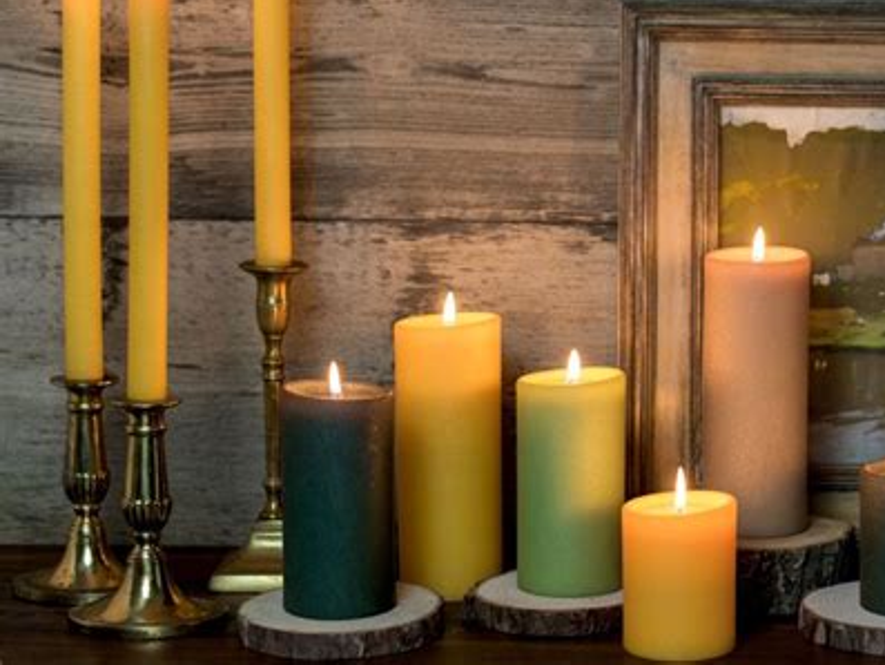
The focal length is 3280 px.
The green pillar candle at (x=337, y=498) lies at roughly 2.11 meters from the camera.
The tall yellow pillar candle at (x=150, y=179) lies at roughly 2.15 meters from the camera.
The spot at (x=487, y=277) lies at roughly 2.33 meters from the camera.
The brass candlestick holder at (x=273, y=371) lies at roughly 2.25 meters from the camera.
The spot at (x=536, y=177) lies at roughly 2.33 meters from the camera.
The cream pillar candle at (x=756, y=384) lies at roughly 2.22 meters from the camera.
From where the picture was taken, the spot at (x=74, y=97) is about 2.19 meters away.
